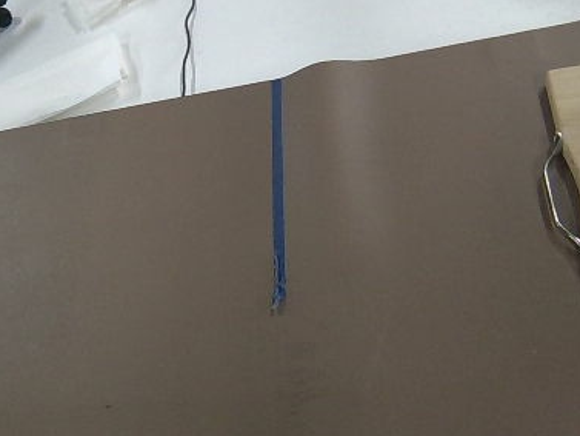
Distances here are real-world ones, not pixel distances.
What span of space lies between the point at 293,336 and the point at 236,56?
44.5 cm

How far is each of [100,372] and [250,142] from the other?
249 mm

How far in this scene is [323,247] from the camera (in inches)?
23.63

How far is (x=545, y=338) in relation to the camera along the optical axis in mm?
523

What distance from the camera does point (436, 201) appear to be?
599 millimetres

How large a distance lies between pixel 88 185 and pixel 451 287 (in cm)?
35.9

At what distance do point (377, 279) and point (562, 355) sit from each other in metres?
0.139

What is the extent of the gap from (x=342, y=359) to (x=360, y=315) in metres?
0.038

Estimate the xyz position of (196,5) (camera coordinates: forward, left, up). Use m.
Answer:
(0.961, 0.128, 0.290)

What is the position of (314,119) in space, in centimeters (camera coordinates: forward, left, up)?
(67.2, -2.3, 9.2)

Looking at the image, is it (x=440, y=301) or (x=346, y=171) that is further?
(x=346, y=171)

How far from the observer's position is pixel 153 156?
69.5cm

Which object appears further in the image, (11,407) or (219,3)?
(219,3)

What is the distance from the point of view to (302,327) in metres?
0.567

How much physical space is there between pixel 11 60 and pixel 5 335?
0.513 meters

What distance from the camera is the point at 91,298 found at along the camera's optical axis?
24.62 inches

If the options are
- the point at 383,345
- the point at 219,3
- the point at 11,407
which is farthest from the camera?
the point at 219,3

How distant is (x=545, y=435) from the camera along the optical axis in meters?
0.491

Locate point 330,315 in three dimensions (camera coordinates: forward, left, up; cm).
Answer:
(56.8, -3.1, -7.6)

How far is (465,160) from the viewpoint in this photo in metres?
0.612

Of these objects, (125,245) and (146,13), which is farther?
(146,13)

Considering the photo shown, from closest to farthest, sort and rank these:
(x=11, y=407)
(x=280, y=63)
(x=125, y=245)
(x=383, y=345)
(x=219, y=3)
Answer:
(x=383, y=345), (x=11, y=407), (x=125, y=245), (x=280, y=63), (x=219, y=3)

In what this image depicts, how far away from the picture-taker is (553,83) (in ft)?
2.000
